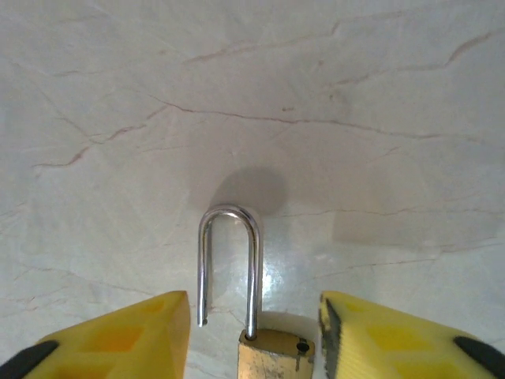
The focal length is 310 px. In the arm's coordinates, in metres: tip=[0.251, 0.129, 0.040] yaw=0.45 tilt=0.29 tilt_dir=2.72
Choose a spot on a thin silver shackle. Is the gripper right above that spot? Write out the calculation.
Thin silver shackle: pixel (227, 210)
Where the gripper would land: (267, 264)
Offset right in the image ~ -0.015 m
Offset up in the image ~ 0.022 m
Image right, in the arm's axes = (cos(yaw), sin(yaw)) = (cos(0.45), sin(0.45)) = (0.900, 0.435)
Image up, in the arm's axes = (-sin(yaw), cos(yaw)) = (-0.435, 0.900)
Move = offset right * image right + offset up * image up = -0.015 * (0.900, 0.435) + 0.022 * (-0.435, 0.900) = (-0.023, 0.013) m
Target = tip + move = (0.251, 0.129) + (-0.023, 0.013) = (0.228, 0.142) m
Length of the move = sqrt((-0.023)**2 + 0.013**2) = 0.026 m
Lined up (within 0.02 m)? 0.026 >= 0.02, so no
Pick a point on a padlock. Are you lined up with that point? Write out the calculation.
Padlock: pixel (276, 356)
Where the gripper would land: (267, 264)
Offset right in the image ~ 0.004 m
Offset up in the image ~ -0.034 m
Image right, in the arm's axes = (cos(yaw), sin(yaw)) = (cos(0.45), sin(0.45)) = (0.900, 0.435)
Image up, in the arm's axes = (-sin(yaw), cos(yaw)) = (-0.435, 0.900)
Move = offset right * image right + offset up * image up = 0.004 * (0.900, 0.435) + (-0.034) * (-0.435, 0.900) = (0.018, -0.029) m
Target = tip + move = (0.251, 0.129) + (0.018, -0.029) = (0.269, 0.100) m
Length of the move = sqrt(0.018**2 + (-0.029)**2) = 0.034 m
Lined up (within 0.02 m)? 0.034 >= 0.02, so no
